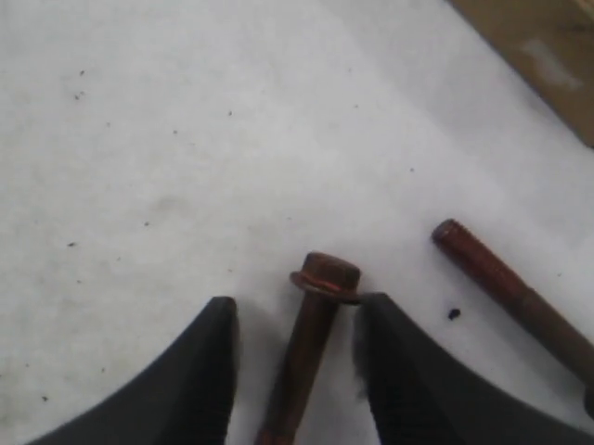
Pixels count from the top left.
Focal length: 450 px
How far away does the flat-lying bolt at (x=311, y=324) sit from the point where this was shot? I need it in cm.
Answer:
12.5
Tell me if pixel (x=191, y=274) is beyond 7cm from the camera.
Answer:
Yep.
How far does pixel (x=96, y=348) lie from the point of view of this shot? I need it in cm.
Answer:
12.9
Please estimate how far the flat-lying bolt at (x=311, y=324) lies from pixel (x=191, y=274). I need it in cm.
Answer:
3.7
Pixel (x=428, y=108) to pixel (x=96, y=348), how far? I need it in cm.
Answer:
12.0
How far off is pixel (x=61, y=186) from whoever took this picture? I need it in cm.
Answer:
13.1
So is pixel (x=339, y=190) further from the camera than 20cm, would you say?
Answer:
Nope.
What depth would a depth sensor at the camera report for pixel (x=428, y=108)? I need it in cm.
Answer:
14.0
